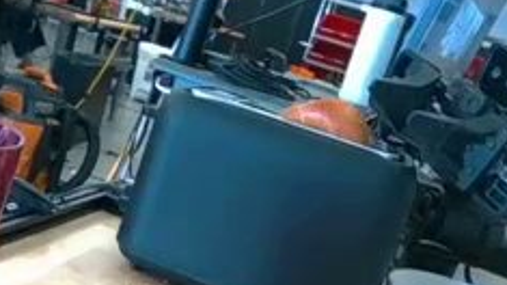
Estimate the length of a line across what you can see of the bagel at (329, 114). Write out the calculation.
Actual size ≈ 6.5 cm
Edge pixels: (295, 103), (366, 127)
Apparent size = √((366 - 295)² + (127 - 103)²) = 75 px
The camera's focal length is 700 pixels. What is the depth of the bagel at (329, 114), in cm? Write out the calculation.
Depth = focal length × actual size / apparent size = 700 × 6.5 / 75 = 60.7 cm
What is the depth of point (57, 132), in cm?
337.7
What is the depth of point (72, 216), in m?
0.76
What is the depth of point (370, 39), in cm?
157.8
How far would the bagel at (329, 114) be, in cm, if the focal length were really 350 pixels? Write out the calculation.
Depth = focal length × actual size / apparent size = 350 × 6.5 / 75 = 30.3 cm
